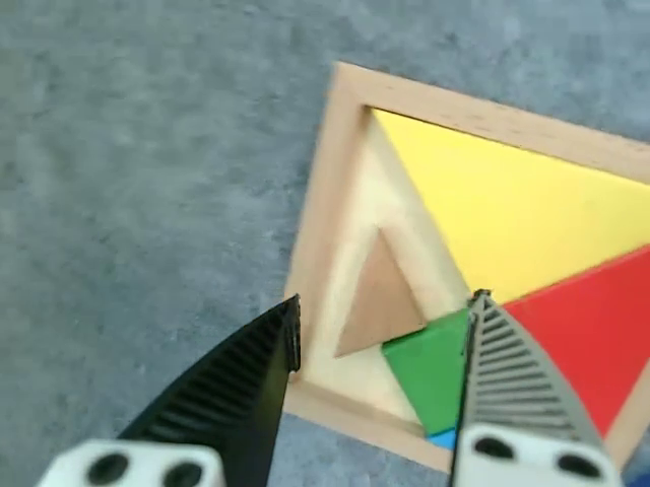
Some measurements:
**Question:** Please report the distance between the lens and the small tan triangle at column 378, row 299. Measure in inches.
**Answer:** 6.0 inches

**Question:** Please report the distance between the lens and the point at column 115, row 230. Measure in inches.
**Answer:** 6.8 inches

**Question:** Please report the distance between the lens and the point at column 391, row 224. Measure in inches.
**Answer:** 5.8 inches

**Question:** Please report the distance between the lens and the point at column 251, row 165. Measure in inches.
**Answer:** 6.0 inches

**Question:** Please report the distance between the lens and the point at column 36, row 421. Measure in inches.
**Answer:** 8.4 inches

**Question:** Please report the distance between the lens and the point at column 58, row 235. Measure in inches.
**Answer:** 7.1 inches

